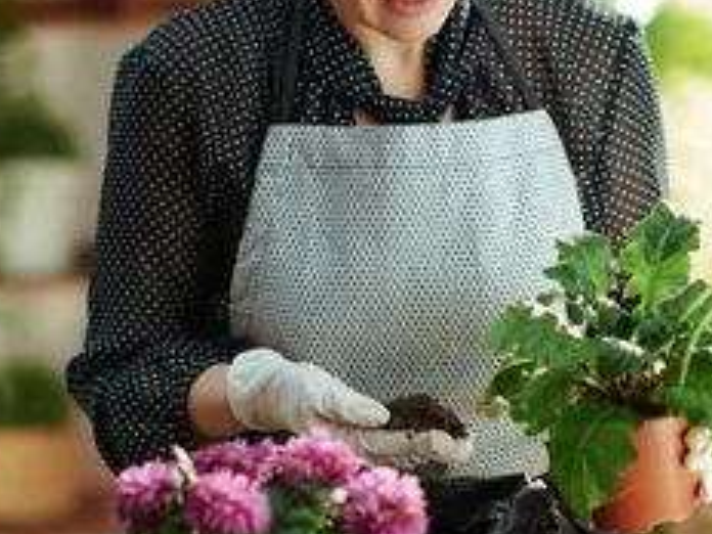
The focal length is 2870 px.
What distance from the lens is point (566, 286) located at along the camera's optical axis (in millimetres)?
2124

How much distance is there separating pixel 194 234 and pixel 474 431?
0.99 ft

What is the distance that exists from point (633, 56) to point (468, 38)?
159 mm

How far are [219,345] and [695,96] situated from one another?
8.92 feet

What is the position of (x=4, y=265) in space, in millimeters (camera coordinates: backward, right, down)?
(-5072, -620, -3)

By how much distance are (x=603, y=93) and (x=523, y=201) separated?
0.14 metres

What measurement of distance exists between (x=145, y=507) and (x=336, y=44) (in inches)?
25.0

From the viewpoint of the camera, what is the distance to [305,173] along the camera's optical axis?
2424mm

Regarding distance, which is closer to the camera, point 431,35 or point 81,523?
point 431,35

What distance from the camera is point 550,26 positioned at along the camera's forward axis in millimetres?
2493

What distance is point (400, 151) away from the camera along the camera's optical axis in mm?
2413

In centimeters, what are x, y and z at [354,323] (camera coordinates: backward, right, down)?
(-239, 0, 5)

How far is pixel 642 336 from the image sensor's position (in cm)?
208

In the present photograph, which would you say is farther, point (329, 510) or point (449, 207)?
point (449, 207)

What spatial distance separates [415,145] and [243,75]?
0.17m

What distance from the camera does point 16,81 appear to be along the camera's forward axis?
17.4ft

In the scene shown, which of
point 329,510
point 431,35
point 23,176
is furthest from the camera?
point 23,176

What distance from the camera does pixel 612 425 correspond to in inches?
80.6

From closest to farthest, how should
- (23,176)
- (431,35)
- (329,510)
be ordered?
1. (329,510)
2. (431,35)
3. (23,176)

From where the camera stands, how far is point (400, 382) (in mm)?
2385

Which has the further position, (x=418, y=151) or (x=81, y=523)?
(x=81, y=523)

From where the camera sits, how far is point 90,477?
18.2ft

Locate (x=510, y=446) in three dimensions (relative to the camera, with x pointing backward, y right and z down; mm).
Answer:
(-2395, 129, 150)
